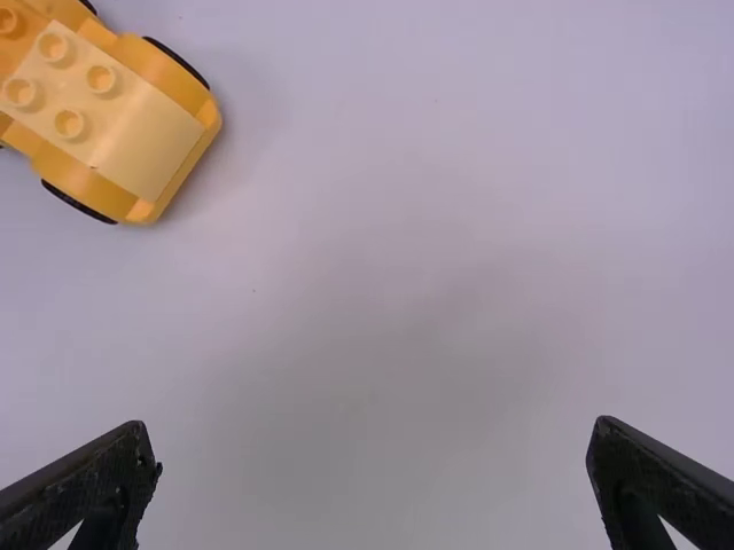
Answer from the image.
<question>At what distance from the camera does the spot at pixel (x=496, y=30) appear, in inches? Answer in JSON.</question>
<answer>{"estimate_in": 7.1}</answer>
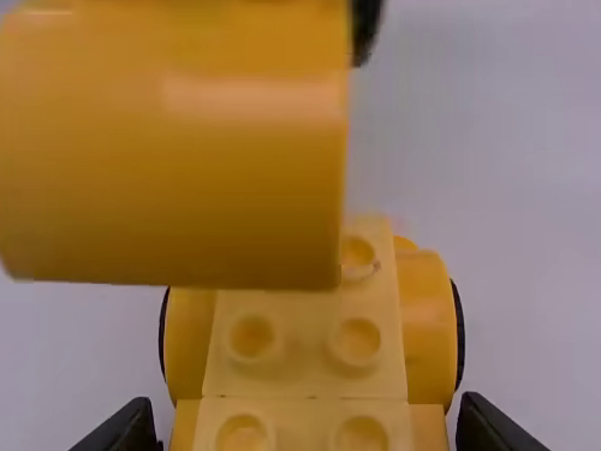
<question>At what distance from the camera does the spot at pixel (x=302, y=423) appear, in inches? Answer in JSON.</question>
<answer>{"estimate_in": 2.4}</answer>
